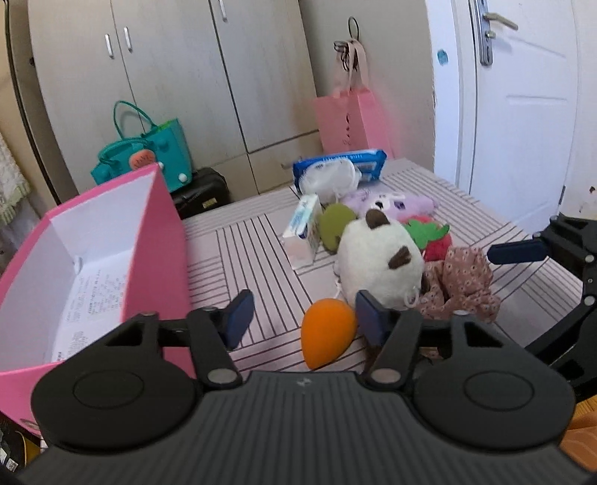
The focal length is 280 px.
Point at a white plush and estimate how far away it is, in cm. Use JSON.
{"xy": [365, 251], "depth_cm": 19.8}
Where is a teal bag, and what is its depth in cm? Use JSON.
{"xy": [164, 140], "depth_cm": 74.4}
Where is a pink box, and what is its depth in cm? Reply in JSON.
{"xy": [104, 258], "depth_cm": 34.5}
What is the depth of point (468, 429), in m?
0.04
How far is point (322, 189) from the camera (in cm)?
32.3
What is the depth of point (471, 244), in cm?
26.8
